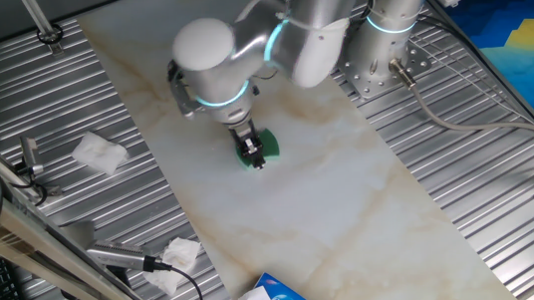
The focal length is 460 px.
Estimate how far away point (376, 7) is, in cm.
104.4
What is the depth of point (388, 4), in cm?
101.3
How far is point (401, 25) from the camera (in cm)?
106.0
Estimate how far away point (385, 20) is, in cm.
105.2
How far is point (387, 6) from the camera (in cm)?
101.8
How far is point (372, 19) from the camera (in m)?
1.079
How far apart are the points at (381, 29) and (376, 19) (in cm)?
2.8
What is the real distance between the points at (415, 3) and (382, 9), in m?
0.073
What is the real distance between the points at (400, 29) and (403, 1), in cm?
9.1
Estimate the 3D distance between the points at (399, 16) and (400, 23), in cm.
2.4
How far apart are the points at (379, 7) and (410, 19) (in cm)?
8.2
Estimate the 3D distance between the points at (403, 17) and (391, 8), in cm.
4.1
